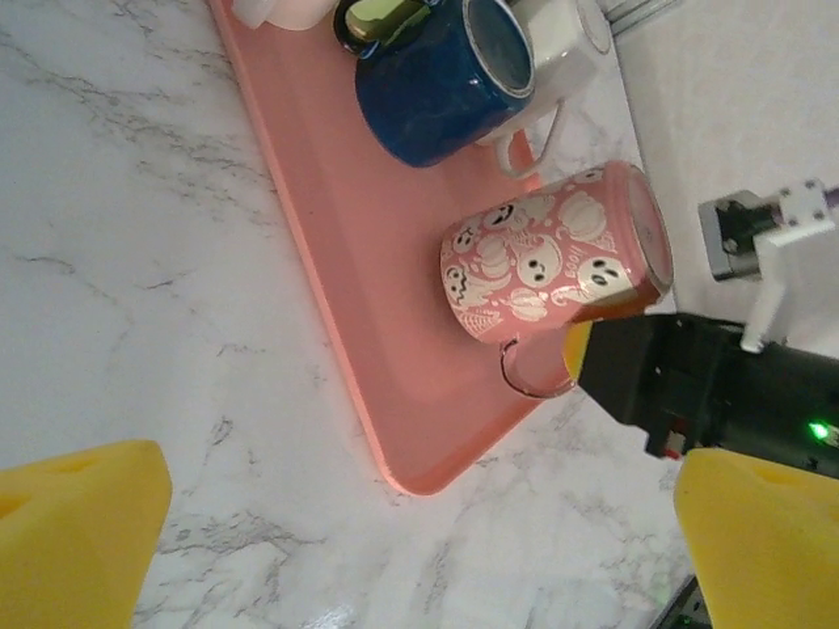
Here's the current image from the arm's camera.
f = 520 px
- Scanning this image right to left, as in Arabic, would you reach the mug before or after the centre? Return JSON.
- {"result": "before"}
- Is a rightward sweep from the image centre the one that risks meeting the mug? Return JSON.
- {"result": "yes"}
